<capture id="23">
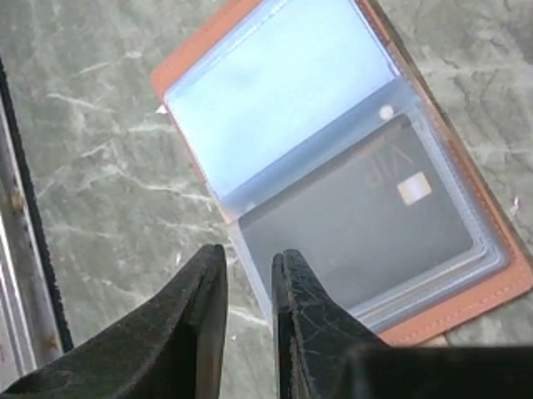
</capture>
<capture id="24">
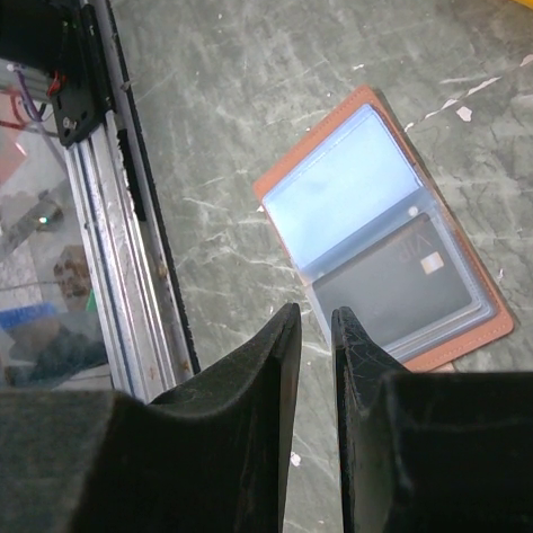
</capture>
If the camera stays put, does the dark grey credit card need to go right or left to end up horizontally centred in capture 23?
left
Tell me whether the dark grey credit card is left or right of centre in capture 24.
right
